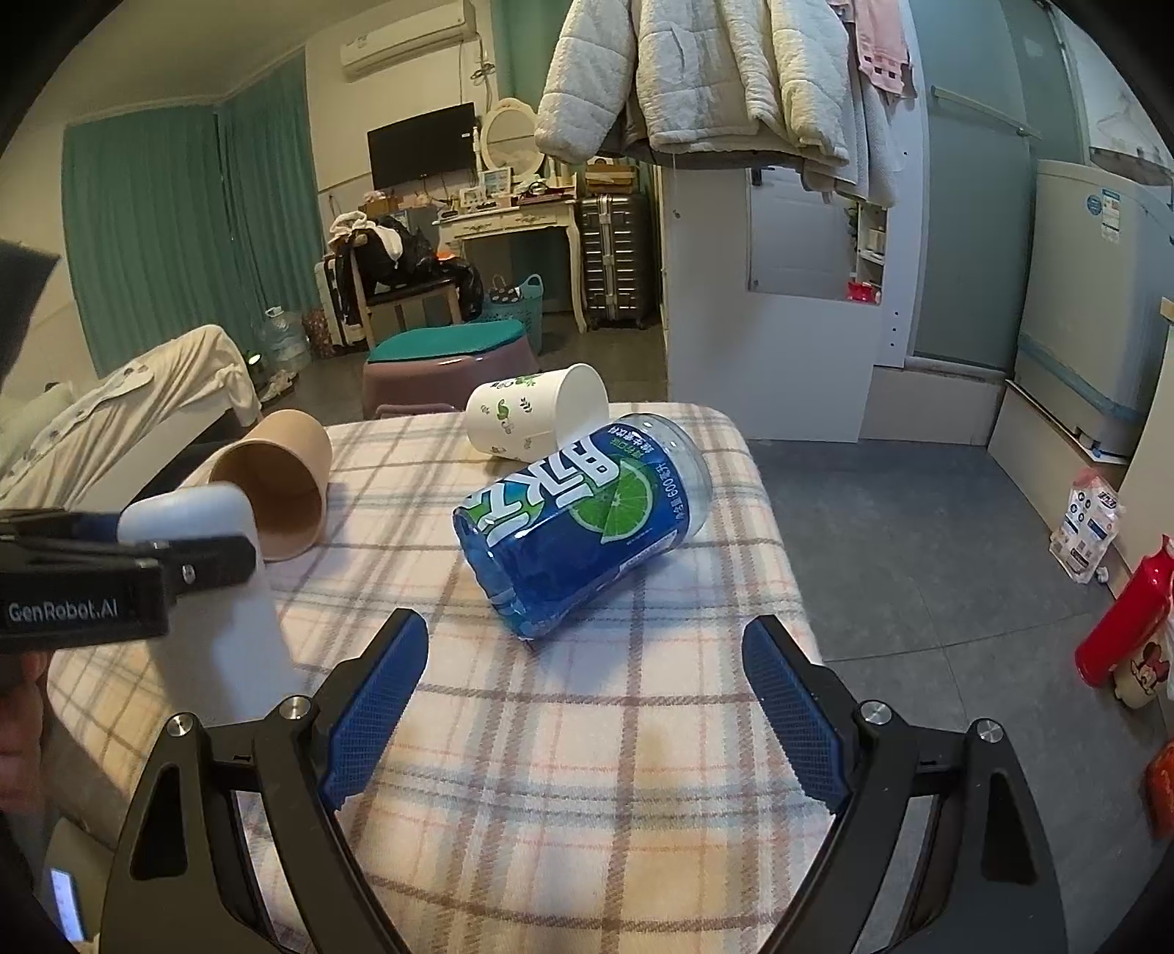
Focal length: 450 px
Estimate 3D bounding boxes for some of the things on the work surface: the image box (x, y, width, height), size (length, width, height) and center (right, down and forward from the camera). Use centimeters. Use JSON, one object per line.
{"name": "blue plastic bottle", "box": [453, 414, 259, 225], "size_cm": [10.7, 4.7, 6.6], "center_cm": [0.4, 2.7, 20.0]}

